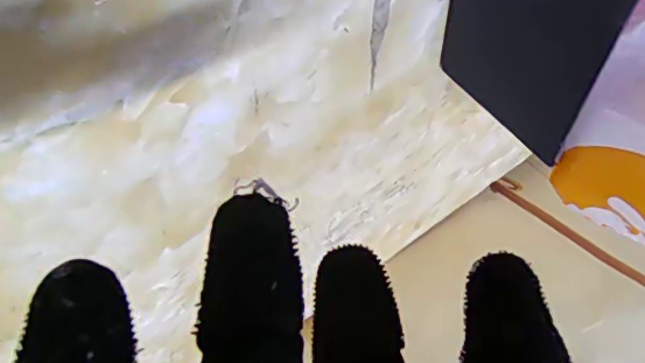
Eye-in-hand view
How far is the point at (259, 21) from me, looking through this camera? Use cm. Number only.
21.7
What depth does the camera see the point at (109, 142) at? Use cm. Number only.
21.3
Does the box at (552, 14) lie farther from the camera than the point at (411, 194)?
nope
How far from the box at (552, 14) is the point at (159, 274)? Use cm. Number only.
19.4
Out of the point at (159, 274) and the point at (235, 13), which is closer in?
point at (235, 13)
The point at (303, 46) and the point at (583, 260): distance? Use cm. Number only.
36.6
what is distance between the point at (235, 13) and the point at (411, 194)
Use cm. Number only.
23.8
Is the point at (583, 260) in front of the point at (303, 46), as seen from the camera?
nope
